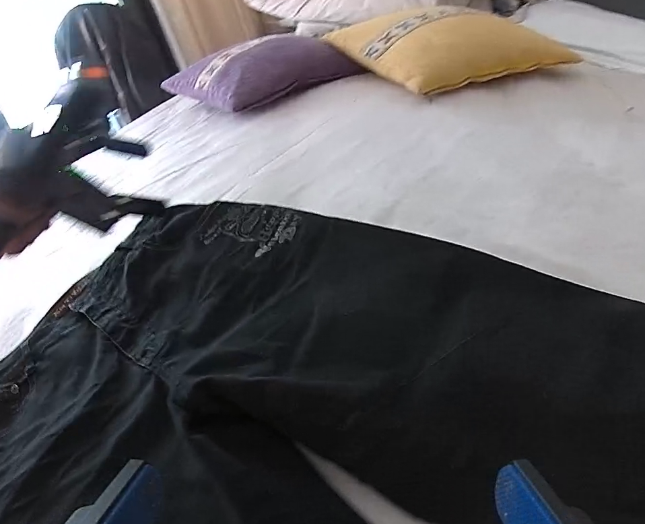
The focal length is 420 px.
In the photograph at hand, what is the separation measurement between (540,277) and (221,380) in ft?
0.838

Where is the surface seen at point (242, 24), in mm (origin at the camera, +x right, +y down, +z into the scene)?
(-483, -1489, 2218)

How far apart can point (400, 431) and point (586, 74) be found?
0.955 m

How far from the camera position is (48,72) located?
1.900 metres

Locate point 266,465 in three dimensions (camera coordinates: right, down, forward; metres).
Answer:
(-0.033, 0.117, 0.218)

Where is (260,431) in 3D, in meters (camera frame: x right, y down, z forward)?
(-0.039, 0.104, 0.239)

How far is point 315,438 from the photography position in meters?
0.223

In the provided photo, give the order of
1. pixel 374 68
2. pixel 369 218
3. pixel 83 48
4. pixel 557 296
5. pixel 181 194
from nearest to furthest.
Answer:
1. pixel 557 296
2. pixel 369 218
3. pixel 181 194
4. pixel 374 68
5. pixel 83 48

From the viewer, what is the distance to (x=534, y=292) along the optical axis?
0.950ft

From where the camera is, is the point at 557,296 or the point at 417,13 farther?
the point at 417,13

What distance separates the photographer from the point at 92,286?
0.424m

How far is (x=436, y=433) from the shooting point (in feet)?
0.687

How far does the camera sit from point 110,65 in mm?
1573

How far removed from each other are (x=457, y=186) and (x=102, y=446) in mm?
430

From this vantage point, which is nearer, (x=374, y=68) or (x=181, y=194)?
(x=181, y=194)

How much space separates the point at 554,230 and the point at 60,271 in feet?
2.100

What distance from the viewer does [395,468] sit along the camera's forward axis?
0.653 ft

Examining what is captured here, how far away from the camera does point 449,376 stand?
243 millimetres

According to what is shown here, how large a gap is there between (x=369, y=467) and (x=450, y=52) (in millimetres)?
774

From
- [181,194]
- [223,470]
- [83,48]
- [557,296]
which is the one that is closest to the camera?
[223,470]

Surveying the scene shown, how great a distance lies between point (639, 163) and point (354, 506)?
0.557m

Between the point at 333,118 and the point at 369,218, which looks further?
the point at 333,118

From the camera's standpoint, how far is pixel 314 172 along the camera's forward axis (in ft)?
1.781
